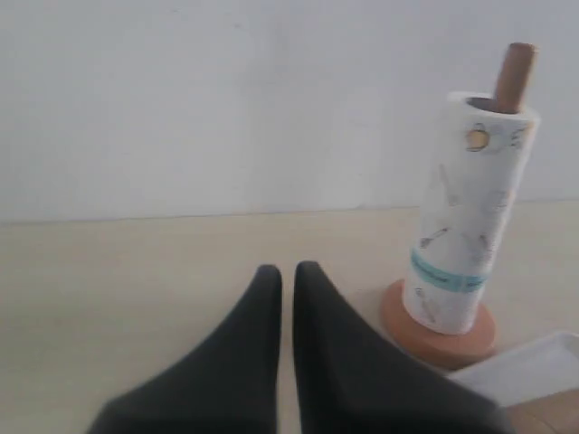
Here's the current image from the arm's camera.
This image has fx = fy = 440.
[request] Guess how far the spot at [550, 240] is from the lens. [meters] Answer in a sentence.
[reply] From where the picture was taken, the spot at [550, 240] is about 0.695 m away.
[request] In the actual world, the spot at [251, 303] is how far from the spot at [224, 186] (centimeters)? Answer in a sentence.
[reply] Taking depth into account, the spot at [251, 303] and the spot at [224, 186] are 55.9 cm apart.
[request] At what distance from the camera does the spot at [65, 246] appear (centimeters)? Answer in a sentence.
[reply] The spot at [65, 246] has a depth from the camera of 57.2 cm.
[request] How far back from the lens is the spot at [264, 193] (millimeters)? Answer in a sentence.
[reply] The spot at [264, 193] has a depth from the camera of 673 mm.
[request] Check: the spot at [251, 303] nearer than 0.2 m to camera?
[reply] yes
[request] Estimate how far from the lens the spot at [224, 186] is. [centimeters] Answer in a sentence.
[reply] The estimated depth of the spot at [224, 186] from the camera is 64.9 cm.
